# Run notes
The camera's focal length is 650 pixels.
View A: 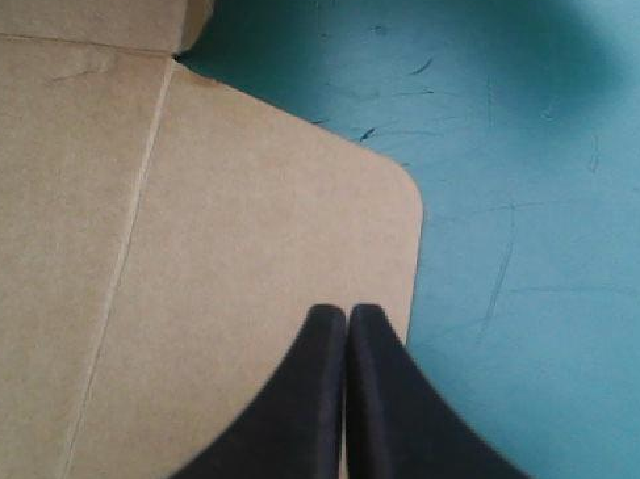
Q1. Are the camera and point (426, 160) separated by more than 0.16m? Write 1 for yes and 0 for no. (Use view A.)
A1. 1

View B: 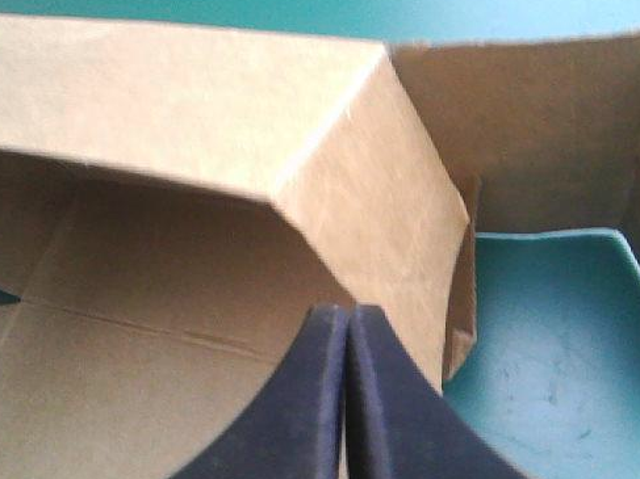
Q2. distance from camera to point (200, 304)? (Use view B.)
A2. approx. 0.402m

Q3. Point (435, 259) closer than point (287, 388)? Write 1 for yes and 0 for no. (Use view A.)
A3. 0

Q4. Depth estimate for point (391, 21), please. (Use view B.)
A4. approx. 0.479m

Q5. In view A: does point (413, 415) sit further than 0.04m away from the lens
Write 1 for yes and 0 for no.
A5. 1

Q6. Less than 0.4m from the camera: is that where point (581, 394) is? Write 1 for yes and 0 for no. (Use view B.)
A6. 1

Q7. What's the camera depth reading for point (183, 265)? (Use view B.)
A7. approx. 0.417m

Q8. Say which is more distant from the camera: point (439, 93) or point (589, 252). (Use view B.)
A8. point (589, 252)

